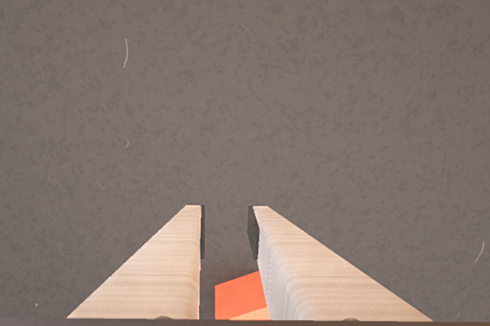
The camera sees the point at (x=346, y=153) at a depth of 0.300 meters.
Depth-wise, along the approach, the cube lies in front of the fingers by 0.130 meters.
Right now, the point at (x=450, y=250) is 0.309 meters from the gripper tips.
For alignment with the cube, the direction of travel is right.
